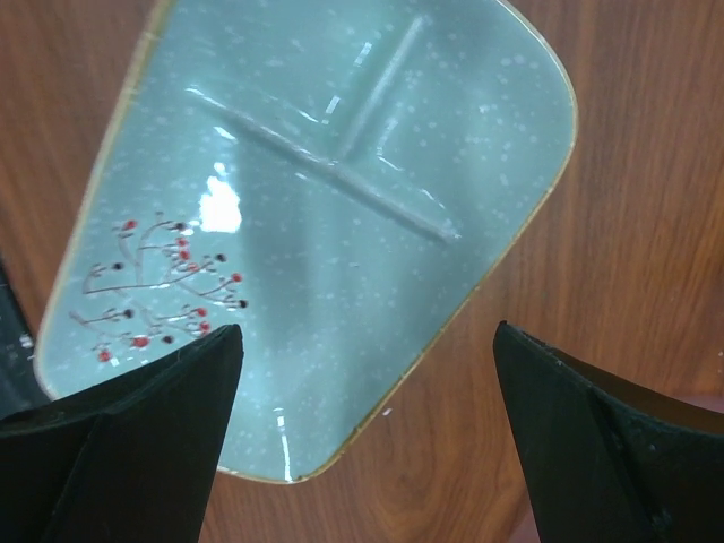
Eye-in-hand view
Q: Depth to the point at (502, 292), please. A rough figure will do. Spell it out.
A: twenty-one centimetres
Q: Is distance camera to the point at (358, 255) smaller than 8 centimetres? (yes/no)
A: no
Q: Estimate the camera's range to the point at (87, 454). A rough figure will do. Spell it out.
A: seven centimetres
